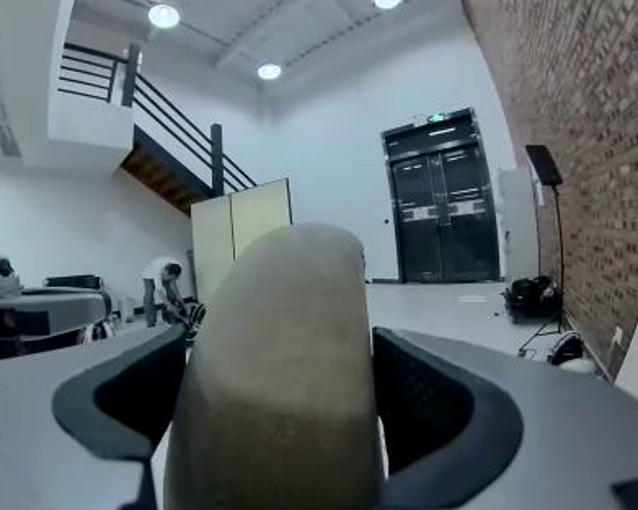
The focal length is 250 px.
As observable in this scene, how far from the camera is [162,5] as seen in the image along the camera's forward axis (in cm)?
223.8

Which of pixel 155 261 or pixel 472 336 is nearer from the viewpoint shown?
pixel 472 336

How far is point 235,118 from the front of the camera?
16.730 feet

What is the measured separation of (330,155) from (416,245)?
2.778 metres

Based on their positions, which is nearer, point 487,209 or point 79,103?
point 79,103

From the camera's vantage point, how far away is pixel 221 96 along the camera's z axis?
4.713 meters

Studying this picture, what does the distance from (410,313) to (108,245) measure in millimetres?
4881

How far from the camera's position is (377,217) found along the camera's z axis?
5227mm

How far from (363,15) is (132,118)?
5386 mm

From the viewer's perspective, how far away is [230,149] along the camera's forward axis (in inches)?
197.45

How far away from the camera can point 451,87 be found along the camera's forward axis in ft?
12.923

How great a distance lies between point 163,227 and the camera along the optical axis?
13.423 feet

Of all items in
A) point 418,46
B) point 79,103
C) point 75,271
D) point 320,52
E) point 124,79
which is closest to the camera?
point 79,103

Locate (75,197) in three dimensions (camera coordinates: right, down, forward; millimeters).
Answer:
(-3837, -773, 2713)

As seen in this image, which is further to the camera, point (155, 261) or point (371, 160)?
point (371, 160)

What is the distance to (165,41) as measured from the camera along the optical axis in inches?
133.53

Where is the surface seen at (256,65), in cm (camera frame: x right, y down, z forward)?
(-153.5, -505.1, 525.6)

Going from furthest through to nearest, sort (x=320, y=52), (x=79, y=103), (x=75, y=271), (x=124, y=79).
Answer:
(x=320, y=52)
(x=75, y=271)
(x=124, y=79)
(x=79, y=103)

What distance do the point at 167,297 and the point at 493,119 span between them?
20.367ft

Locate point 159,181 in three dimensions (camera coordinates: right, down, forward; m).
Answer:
(-2.800, -1.237, 3.624)

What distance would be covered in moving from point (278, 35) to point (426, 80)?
11.582ft

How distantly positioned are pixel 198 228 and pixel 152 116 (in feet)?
6.373

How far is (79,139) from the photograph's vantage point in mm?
1879
